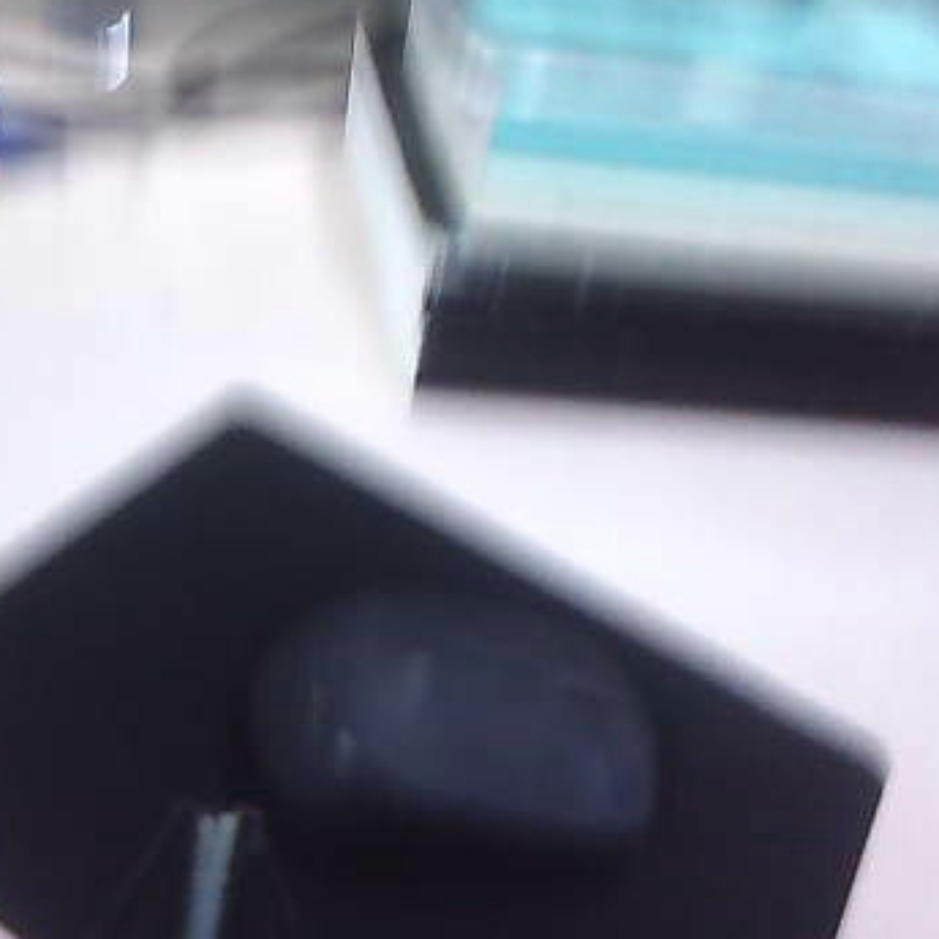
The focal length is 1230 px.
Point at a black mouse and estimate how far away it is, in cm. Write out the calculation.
Pixel: (450, 719)
Endpoints: (250, 703), (651, 742)
Apparent span = √((651 − 250)² + (742 − 703)²) = 403 px
True span ≈ 9.5 cm
Distance = focal length × true span ÷ apparent span = 1230 × 9.5 ÷ 403 = 29.0 cm
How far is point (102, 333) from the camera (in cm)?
42.7
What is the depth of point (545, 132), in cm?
42.6
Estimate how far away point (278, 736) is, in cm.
28.1
